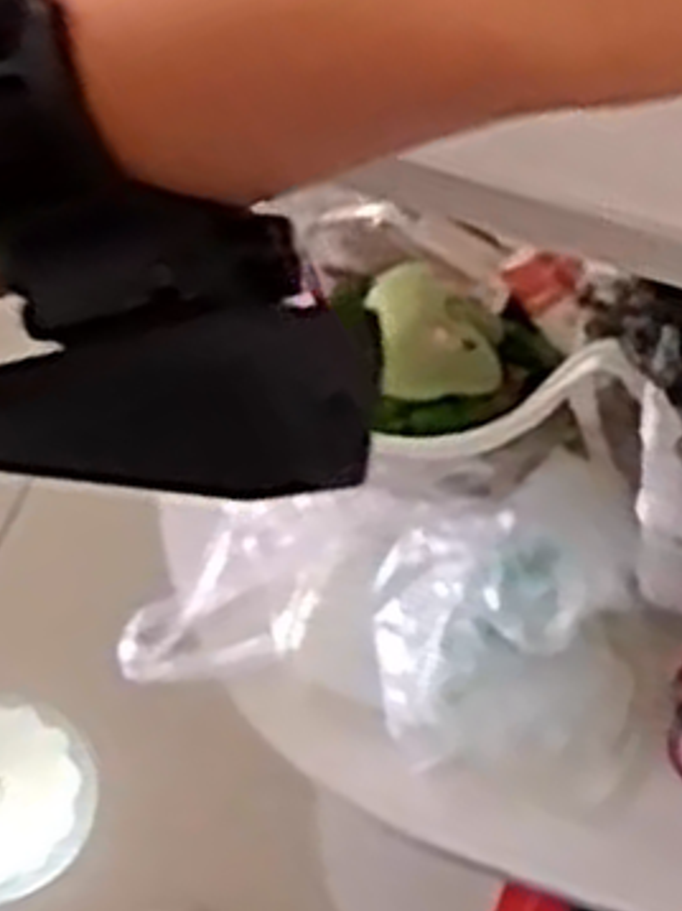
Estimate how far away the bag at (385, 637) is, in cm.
82.3
